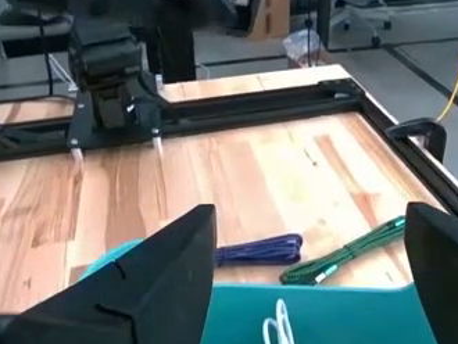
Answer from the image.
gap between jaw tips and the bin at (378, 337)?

285 mm

